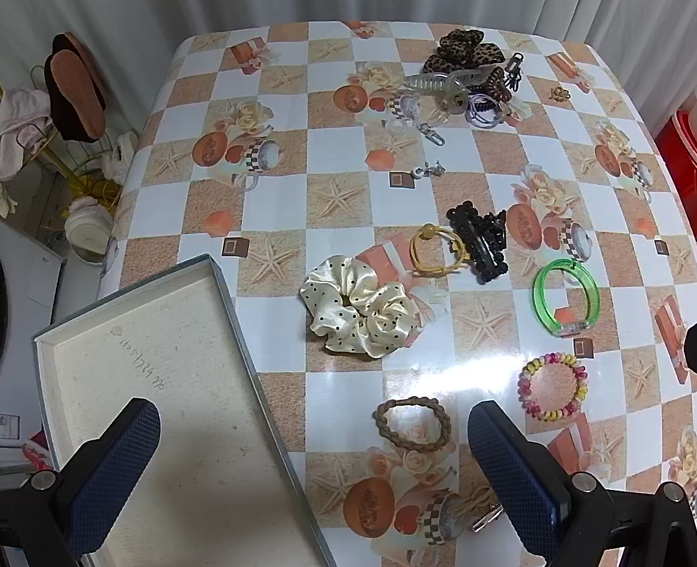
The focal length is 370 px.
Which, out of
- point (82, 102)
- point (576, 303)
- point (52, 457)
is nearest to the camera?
point (52, 457)

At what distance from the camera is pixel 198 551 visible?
23.3 centimetres

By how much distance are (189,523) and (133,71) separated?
0.875 meters

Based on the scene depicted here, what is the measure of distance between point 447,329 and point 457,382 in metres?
0.047

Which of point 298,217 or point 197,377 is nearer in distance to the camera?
point 197,377

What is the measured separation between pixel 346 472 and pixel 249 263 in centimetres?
20.3

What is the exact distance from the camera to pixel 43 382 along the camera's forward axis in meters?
0.251

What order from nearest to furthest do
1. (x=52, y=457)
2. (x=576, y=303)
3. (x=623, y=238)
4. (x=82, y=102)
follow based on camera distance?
(x=52, y=457), (x=576, y=303), (x=623, y=238), (x=82, y=102)

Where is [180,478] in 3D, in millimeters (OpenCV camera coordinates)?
(-139, 165, 255)

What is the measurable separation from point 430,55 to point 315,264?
1.204 ft

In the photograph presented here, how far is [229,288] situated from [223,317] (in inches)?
1.14

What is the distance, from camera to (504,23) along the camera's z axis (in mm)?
629

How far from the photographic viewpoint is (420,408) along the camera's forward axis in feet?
0.949

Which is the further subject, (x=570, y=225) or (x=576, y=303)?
(x=570, y=225)

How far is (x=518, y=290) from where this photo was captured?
32.6 centimetres

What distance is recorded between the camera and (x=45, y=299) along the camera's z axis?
2.678 ft

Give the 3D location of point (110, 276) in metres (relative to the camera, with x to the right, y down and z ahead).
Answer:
(-0.244, -0.009, 0.324)

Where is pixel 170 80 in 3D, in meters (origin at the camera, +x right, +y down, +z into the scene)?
(-0.251, -0.301, 0.434)

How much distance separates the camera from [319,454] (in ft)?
0.902

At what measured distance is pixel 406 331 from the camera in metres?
0.275

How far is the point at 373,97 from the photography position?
0.412 metres

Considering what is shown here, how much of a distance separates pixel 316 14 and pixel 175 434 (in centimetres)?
81.7

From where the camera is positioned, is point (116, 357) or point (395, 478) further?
point (116, 357)
